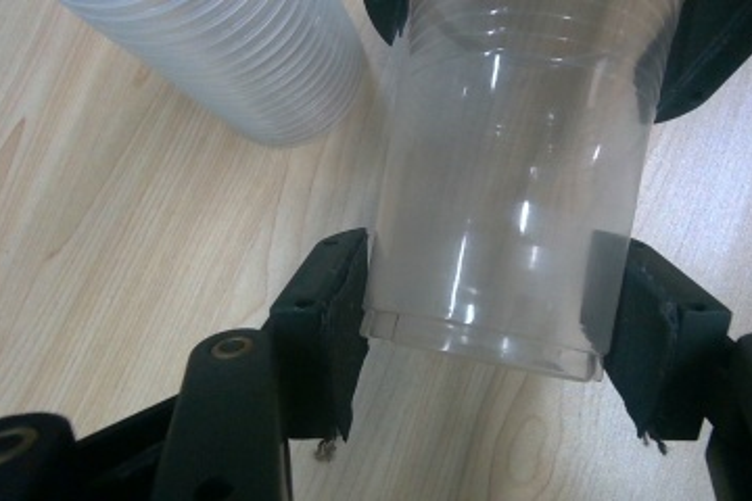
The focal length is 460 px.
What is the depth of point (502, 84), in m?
0.07
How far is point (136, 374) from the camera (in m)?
0.19
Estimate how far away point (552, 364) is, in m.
0.08
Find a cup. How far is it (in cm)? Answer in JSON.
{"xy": [527, 99], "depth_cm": 7.5}
